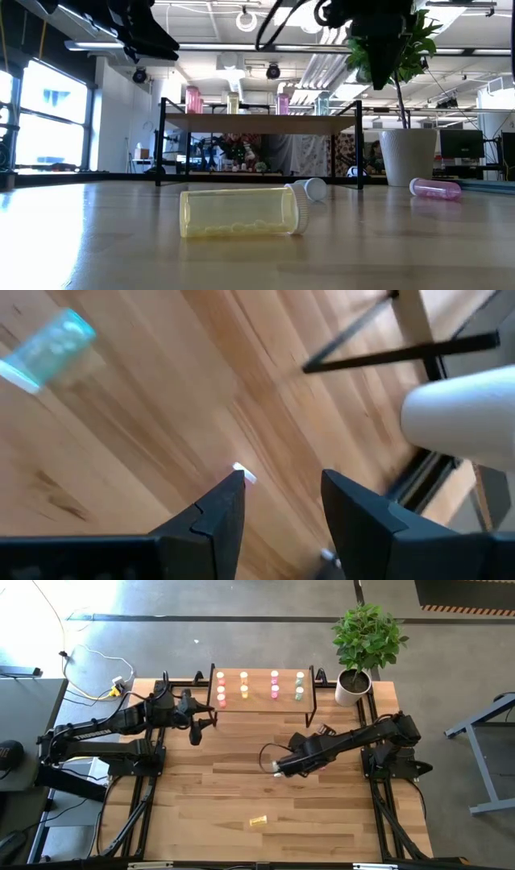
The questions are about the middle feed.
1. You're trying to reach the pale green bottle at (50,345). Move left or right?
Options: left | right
left
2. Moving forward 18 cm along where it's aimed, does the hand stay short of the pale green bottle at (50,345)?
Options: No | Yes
No
